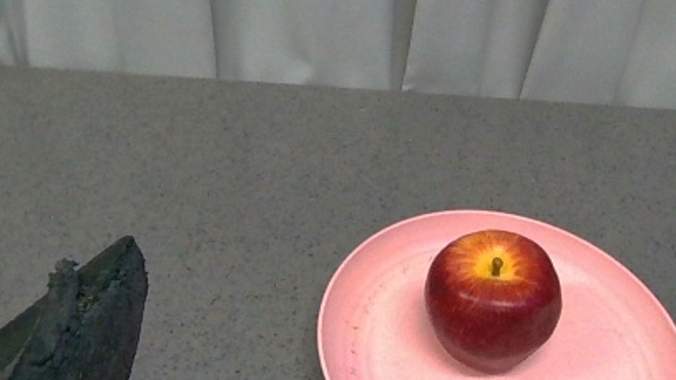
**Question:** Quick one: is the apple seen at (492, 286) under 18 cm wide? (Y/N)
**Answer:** Y

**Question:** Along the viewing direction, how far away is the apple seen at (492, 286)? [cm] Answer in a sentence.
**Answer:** Seen from the camera, the apple seen at (492, 286) lies at a depth of 37.5 cm.

